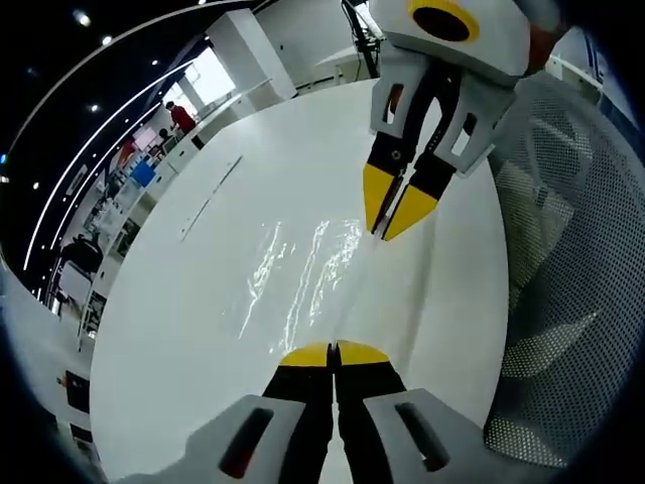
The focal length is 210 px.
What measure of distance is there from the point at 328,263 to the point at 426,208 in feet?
0.448

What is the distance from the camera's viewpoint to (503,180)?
0.207 metres

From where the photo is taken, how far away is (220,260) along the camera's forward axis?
323 millimetres

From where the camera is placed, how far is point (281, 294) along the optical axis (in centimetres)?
24.3

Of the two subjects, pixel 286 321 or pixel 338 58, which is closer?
pixel 286 321

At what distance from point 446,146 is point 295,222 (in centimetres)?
23.1

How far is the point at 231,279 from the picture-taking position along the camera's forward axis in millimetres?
289

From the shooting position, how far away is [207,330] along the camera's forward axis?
252 mm

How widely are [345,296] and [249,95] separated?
4.133 meters

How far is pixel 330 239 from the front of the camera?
0.263 meters

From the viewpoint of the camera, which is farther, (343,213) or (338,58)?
(338,58)

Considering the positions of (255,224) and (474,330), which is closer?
(474,330)

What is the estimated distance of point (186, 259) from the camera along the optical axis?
1.220ft

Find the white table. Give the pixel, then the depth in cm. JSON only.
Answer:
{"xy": [171, 333], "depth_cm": 27.4}

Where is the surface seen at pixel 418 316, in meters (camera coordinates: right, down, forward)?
(0.083, 0.067, 0.175)

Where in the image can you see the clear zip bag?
[302, 272]

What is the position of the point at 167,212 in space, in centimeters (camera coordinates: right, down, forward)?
(-58.1, -10.9, 61.1)

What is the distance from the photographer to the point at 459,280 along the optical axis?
176 millimetres

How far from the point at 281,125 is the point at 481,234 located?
0.628 meters
